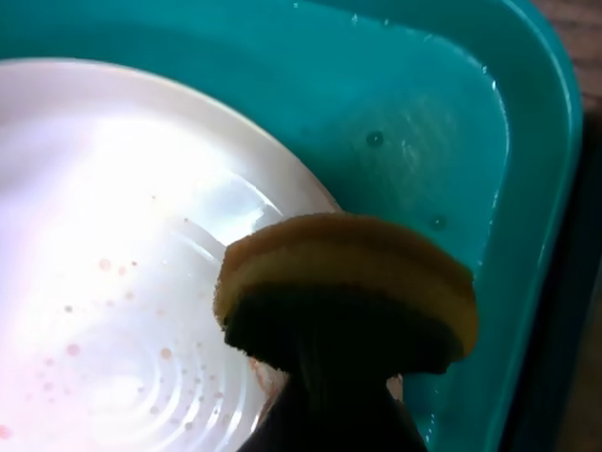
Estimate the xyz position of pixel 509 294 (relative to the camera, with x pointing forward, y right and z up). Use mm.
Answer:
(124, 66, -22)

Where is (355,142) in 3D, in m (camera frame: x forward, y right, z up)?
(0.131, 0.018, 0.027)

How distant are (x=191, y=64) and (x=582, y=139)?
129 mm

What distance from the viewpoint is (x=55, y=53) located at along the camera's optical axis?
0.452 feet

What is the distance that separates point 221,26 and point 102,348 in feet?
0.370

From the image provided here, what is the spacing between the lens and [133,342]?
14.0cm

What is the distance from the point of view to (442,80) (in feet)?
0.414

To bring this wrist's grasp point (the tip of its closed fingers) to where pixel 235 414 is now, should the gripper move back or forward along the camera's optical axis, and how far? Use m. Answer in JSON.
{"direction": "forward", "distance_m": 0.044}

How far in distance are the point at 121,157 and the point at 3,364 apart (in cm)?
8.2

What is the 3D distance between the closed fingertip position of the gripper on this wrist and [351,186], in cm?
6.2

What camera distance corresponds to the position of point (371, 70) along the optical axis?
0.128m

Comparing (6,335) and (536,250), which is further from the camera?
(6,335)

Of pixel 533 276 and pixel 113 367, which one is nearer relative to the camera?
pixel 533 276

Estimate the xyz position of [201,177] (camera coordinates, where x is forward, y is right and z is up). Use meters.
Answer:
(0.132, -0.031, 0.015)

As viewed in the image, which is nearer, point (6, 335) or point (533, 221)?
point (533, 221)

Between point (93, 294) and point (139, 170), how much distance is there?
0.045 m

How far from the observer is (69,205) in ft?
0.450

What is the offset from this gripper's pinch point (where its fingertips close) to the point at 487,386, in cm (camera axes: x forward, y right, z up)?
(3.3, 5.3, -1.8)

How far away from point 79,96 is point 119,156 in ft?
0.068

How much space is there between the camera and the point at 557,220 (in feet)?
0.379

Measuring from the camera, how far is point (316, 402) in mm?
72

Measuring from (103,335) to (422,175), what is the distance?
4.67 inches

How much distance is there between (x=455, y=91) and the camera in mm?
126

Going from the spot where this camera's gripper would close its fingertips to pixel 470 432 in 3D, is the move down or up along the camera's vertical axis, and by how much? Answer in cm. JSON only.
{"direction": "down", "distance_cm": 3.4}

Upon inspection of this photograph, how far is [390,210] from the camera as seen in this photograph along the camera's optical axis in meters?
0.132
